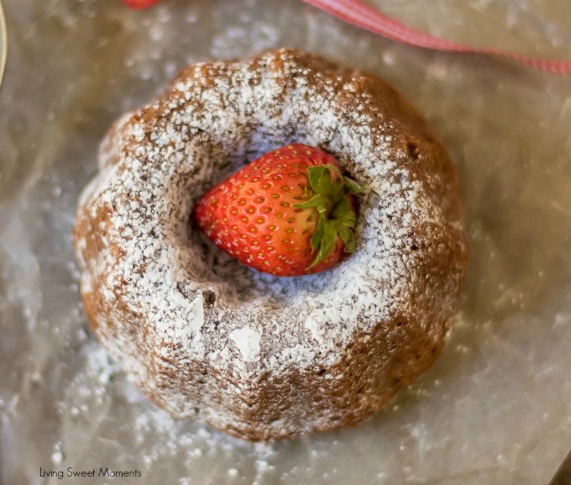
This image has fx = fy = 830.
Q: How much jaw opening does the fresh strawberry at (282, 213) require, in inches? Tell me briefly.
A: Probably around 1.2 inches.
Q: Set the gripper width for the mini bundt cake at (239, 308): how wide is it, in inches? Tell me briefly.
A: Just about 4.1 inches.
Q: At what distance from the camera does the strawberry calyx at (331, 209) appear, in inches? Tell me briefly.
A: 8.2 inches, roughly.
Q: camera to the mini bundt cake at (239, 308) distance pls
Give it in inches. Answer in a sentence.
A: It's 8.8 inches away.
